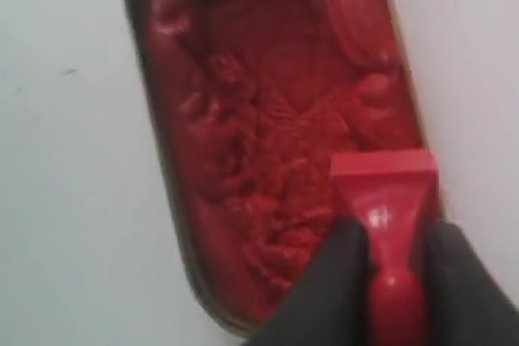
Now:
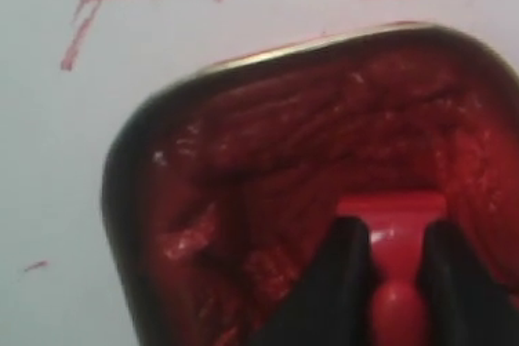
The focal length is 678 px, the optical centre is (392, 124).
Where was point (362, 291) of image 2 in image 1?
on the gripper
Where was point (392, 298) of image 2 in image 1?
on the gripper
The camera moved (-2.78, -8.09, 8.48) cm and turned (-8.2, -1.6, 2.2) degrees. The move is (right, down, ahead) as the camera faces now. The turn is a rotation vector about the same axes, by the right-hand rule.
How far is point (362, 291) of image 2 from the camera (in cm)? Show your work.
Same point in image 1: it moves with the camera, so can't triangulate
Depth by eye ≈ 9.8 cm
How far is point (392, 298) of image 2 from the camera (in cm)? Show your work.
Same point in image 1: it moves with the camera, so can't triangulate
Depth by eye ≈ 9.7 cm
